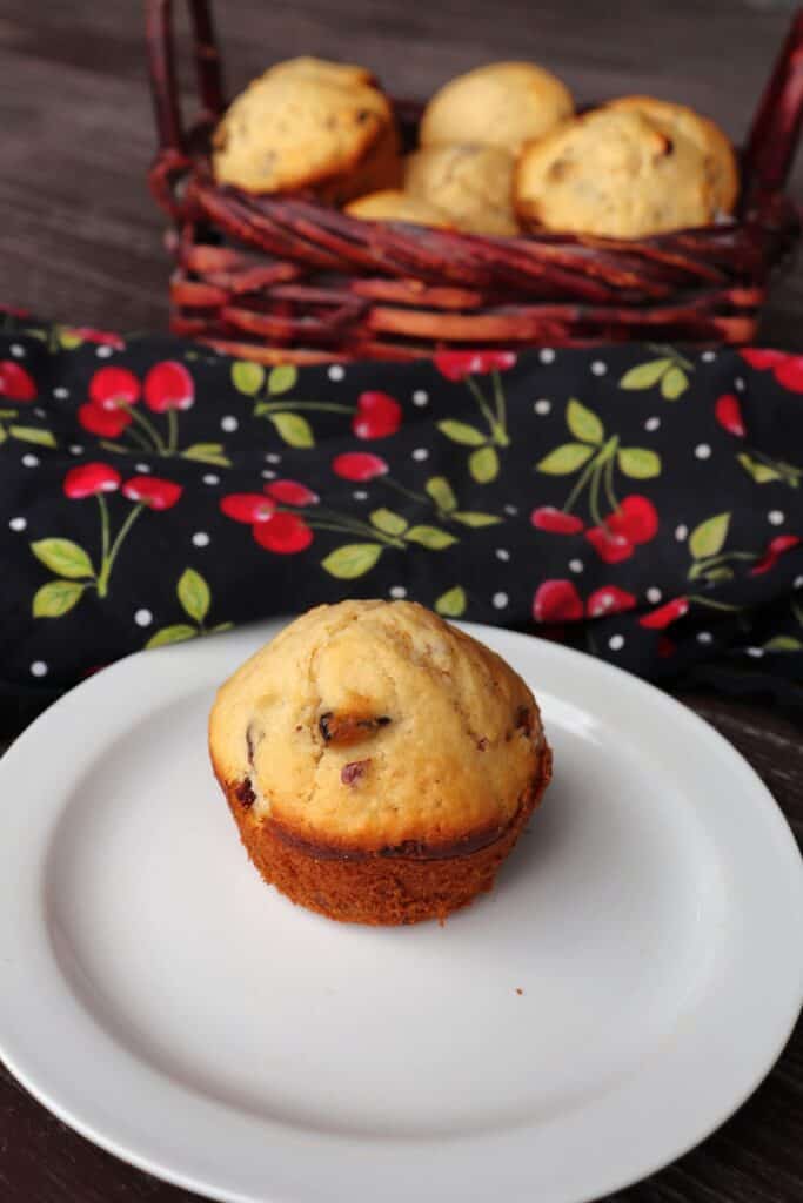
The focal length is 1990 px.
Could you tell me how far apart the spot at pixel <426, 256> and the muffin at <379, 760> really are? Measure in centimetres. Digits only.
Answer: 19.7
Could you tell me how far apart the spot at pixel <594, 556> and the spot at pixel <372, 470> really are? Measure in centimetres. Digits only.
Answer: 6.7
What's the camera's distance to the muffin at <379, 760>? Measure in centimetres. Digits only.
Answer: 42.2
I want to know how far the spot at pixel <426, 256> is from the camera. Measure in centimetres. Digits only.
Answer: 56.7
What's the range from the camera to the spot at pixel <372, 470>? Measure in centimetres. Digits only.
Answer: 54.4
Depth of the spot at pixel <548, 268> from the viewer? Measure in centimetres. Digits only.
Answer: 57.1
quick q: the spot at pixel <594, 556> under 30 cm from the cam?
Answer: no
